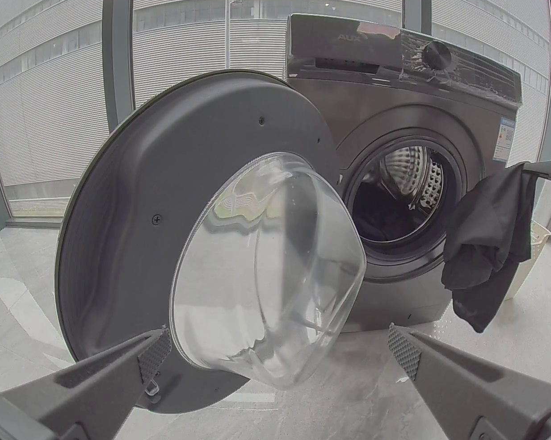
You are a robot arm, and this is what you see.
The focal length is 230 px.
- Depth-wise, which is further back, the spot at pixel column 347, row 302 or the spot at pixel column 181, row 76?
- It's the spot at pixel column 181, row 76.
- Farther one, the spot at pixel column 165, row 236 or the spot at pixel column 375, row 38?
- The spot at pixel column 375, row 38 is deeper.
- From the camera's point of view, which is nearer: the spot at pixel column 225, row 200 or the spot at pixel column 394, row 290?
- The spot at pixel column 225, row 200 is nearer.
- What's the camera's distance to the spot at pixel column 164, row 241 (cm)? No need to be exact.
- 16 centimeters or so.
